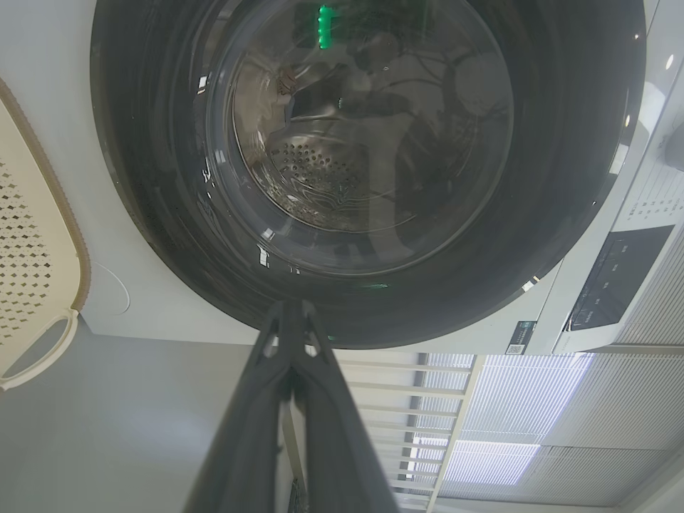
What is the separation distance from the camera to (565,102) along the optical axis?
294 mm

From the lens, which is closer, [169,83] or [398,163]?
[169,83]

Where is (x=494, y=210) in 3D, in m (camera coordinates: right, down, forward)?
(0.149, -0.045, 0.359)

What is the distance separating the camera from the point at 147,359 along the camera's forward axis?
2.305ft

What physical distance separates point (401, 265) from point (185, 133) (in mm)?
263

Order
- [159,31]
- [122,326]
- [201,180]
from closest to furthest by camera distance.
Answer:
1. [159,31]
2. [201,180]
3. [122,326]

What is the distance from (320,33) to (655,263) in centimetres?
41.2

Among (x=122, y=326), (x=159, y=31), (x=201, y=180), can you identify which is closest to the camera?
(x=159, y=31)

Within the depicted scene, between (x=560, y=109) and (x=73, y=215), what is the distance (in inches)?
19.49

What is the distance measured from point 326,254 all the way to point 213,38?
0.244 meters

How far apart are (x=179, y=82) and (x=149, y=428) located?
733mm

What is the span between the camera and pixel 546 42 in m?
0.273

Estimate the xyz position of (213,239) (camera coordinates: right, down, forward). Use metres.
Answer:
(-0.138, -0.018, 0.359)

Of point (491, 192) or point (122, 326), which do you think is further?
point (122, 326)

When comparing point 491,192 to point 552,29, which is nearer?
point 552,29

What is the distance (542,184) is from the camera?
32.9 cm

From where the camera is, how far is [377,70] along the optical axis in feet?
1.066

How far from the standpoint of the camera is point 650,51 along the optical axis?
27.6 centimetres

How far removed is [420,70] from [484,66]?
2.09 inches

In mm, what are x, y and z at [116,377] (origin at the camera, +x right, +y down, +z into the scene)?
(-422, 230, 605)

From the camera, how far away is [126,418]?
631 millimetres

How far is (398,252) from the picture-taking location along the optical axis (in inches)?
15.89

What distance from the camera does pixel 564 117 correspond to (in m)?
0.300
